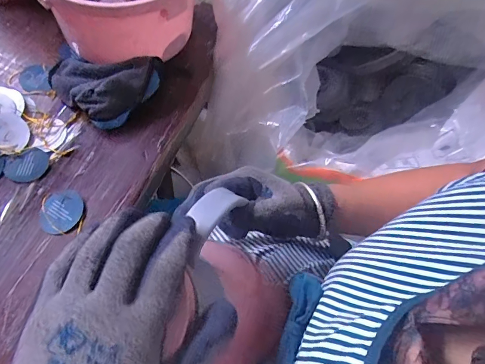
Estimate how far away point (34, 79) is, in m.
0.52
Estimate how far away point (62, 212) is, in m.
0.43
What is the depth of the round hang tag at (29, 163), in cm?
45.8
